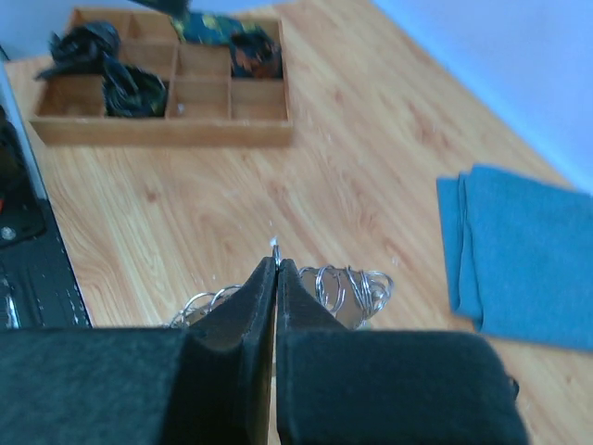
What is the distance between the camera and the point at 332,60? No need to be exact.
It's about 67 cm away.
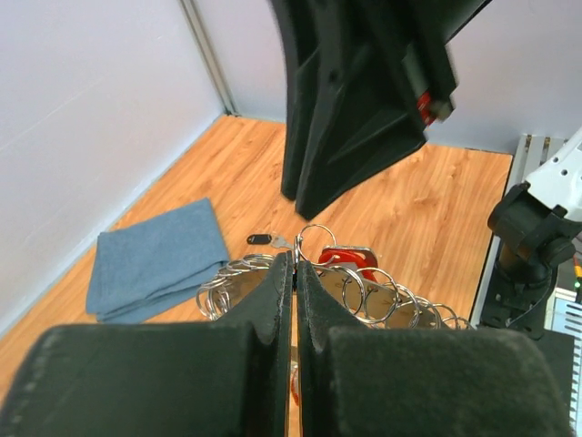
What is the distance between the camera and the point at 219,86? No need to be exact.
It's about 95 cm away.
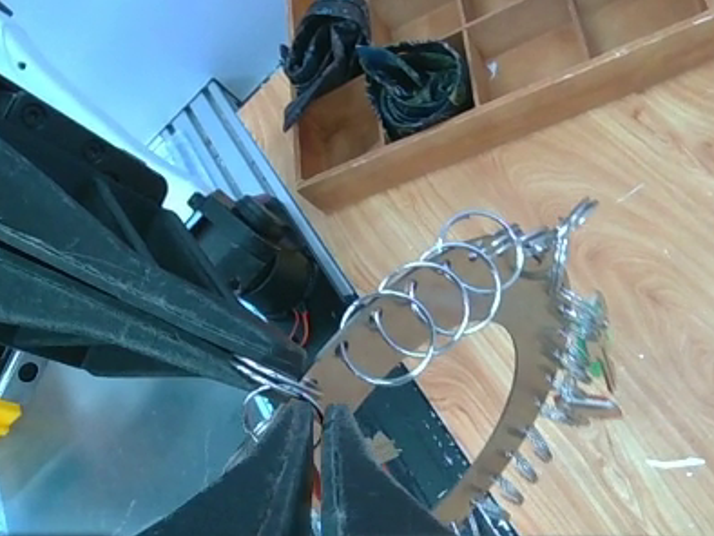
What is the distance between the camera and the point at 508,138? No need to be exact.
It's about 59 cm away.
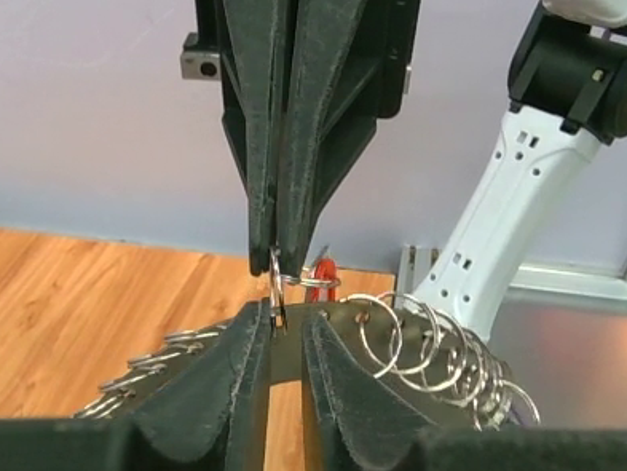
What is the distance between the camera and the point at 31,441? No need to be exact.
It's about 3 cm away.
